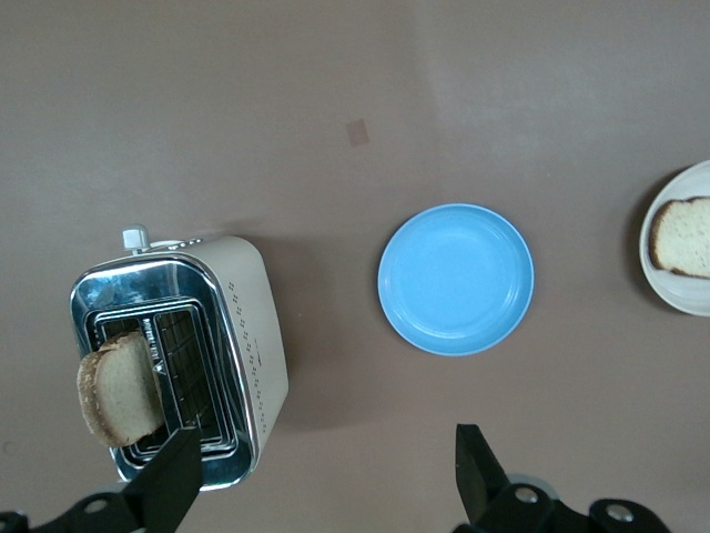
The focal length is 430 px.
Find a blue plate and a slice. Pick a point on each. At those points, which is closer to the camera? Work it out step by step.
Blue plate: at (455, 280), depth ≈ 56.6 cm
Slice: at (119, 396), depth ≈ 39.1 cm
Depths: 39.1 < 56.6
Answer: slice
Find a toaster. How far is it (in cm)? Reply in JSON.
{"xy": [195, 294], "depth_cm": 39.7}
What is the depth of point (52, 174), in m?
0.56
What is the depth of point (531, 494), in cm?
10.3
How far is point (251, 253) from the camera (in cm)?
52.6
